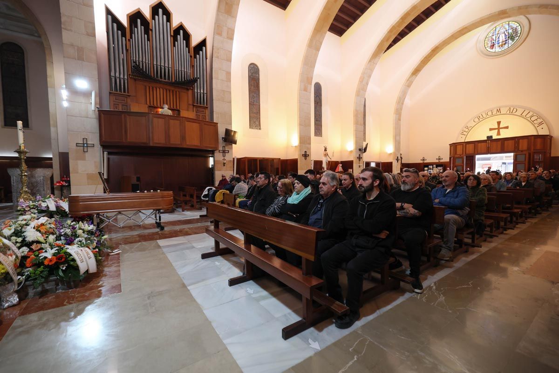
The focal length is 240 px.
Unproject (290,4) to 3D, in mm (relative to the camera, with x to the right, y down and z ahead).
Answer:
(563, -9363, 12367)

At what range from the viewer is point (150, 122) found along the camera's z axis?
7305mm

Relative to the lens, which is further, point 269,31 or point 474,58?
point 474,58

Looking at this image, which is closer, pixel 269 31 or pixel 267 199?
pixel 267 199

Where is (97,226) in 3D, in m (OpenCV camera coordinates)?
(-3.55, 0.78, 4.68)

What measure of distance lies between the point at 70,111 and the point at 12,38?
755 centimetres

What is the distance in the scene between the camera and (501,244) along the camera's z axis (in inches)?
163

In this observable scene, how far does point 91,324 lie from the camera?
81.1 inches

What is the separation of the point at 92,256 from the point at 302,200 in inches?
103

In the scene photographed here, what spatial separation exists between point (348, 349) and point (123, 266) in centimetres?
307

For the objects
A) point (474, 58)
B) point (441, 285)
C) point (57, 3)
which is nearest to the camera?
point (441, 285)

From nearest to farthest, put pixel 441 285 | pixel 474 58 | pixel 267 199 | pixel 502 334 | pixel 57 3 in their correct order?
pixel 502 334
pixel 441 285
pixel 267 199
pixel 57 3
pixel 474 58

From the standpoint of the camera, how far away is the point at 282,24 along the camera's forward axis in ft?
41.6

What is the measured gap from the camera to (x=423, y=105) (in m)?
17.5

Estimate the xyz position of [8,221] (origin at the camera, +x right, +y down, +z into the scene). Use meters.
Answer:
(-3.43, 0.45, 3.05)

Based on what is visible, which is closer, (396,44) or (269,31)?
(269,31)

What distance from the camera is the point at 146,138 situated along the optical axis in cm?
732

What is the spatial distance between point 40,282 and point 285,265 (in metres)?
2.59

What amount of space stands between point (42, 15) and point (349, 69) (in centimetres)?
1414

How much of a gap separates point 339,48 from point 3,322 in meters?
17.7

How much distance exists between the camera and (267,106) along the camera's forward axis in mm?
12328

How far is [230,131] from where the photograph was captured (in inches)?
364

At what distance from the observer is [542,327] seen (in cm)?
199
